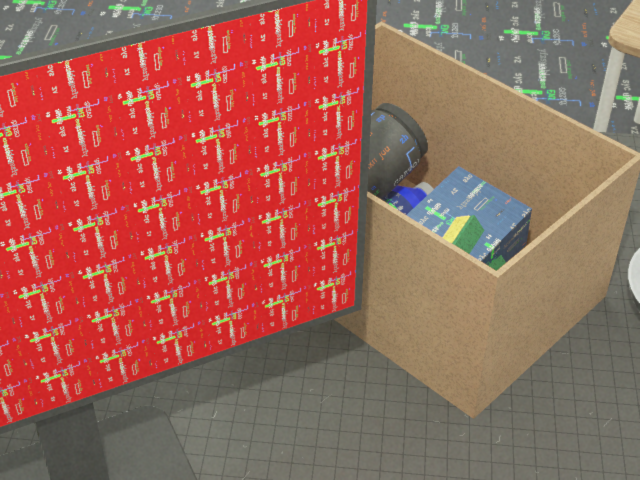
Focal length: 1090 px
### Where along the depth axis is the spot at pixel (90,40), counting from the camera?
Approx. 30.7 inches

### Range to the spot at pixel (26,412)?
Approx. 39.0 inches

### Between the spot at pixel (419,170) and the spot at pixel (487,292), which is at greater depth?
The spot at pixel (419,170)

### The spot at pixel (298,433) is less than 74 inches from camera, true? Reply YES or NO.
YES

### what is distance of the spot at pixel (115,428) to the camera
Approx. 46.1 inches

